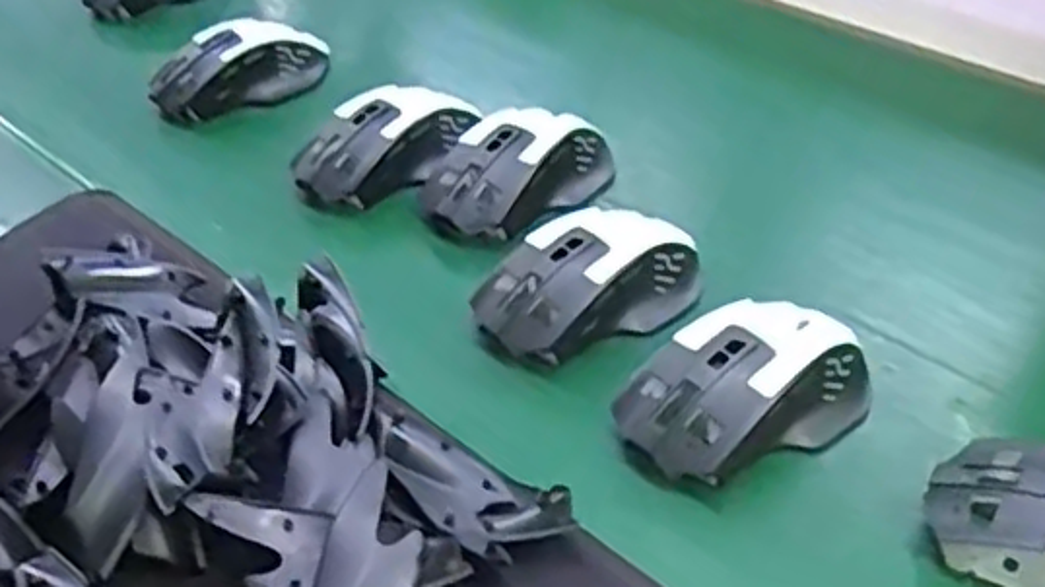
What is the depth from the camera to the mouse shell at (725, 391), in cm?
44.6
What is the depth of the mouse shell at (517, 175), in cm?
58.4
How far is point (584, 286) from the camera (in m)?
0.49
